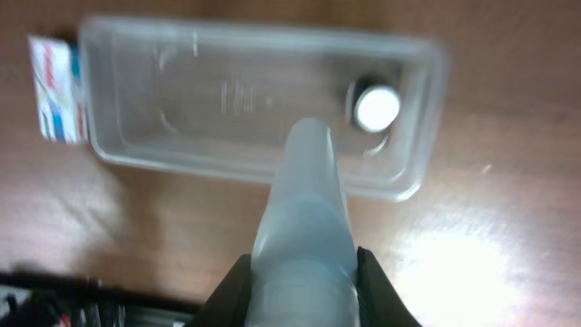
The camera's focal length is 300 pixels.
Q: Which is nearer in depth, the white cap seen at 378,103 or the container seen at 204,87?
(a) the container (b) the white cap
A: (b) the white cap
